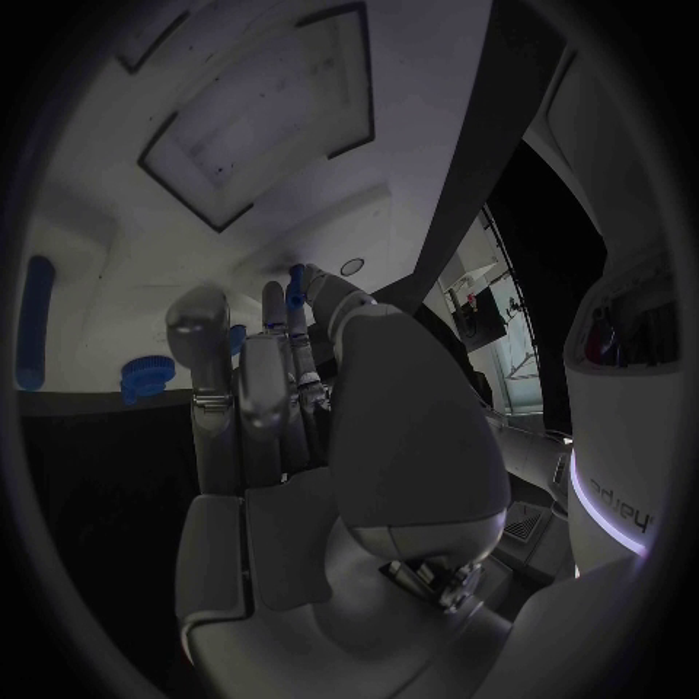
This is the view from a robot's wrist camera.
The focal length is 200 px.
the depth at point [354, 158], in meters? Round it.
Roughly 0.08 m

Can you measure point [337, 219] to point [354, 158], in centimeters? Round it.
Roughly 3 cm

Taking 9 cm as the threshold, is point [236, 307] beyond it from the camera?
Yes

